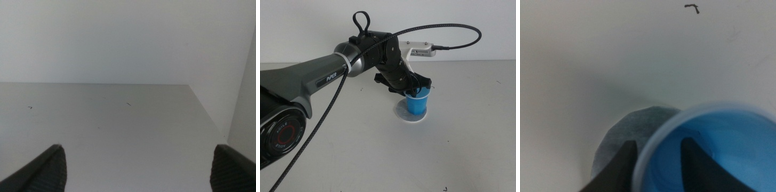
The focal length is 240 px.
Q1. how far to the cup @ (734, 144) from the fingertips
A1. 8 centimetres

